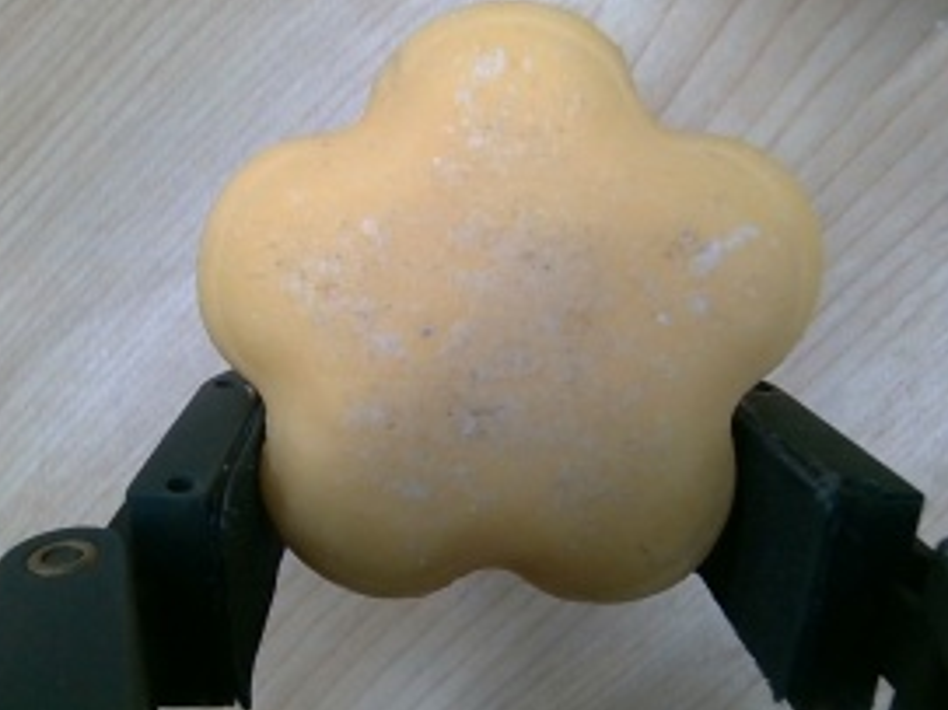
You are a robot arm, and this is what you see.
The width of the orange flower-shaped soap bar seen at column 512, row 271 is 2.0 in.
